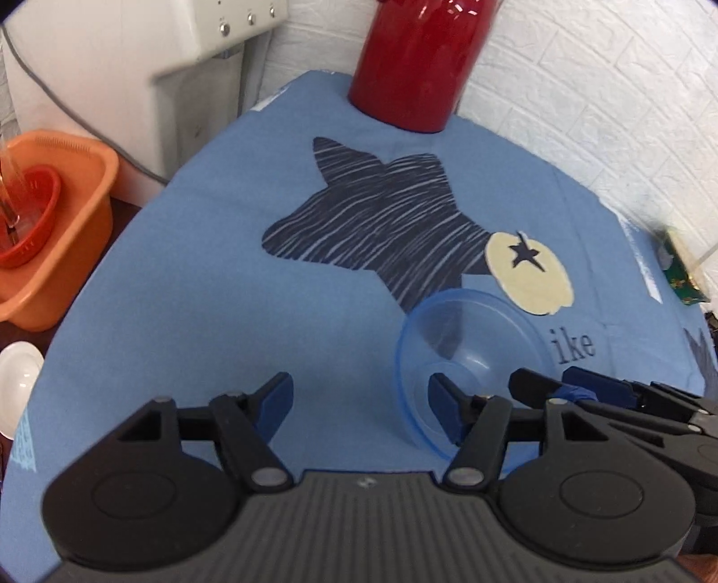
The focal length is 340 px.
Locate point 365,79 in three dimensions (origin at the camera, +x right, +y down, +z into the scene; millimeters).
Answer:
(-6, -257, 334)

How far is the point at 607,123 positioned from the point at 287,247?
512 mm

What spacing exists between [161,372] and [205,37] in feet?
0.986

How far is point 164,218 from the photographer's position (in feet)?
0.664

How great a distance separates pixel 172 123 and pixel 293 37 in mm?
223

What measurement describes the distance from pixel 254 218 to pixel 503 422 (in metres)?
0.207

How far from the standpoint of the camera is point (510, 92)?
39.2 cm

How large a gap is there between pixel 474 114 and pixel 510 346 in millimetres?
399

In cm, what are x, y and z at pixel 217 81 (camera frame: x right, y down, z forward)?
(-22.1, -31.3, 37.2)

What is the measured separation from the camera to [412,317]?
0.167 m

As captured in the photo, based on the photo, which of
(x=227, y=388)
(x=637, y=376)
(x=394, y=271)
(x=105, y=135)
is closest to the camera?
(x=227, y=388)

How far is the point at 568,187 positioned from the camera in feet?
1.412

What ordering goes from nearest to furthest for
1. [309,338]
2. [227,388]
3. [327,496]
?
[327,496], [227,388], [309,338]

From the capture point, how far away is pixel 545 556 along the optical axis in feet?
0.118

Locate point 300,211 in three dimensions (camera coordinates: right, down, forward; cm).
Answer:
(-5.2, -6.4, 24.0)

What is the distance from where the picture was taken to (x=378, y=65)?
314 mm

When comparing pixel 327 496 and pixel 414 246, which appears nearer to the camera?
pixel 327 496

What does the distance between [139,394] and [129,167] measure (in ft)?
1.192

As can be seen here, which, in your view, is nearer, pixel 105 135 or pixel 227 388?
pixel 227 388

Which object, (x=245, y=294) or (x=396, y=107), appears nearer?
(x=245, y=294)

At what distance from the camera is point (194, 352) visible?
0.540 feet

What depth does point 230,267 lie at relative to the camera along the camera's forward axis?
0.653 feet

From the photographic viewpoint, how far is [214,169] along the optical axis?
0.240 metres
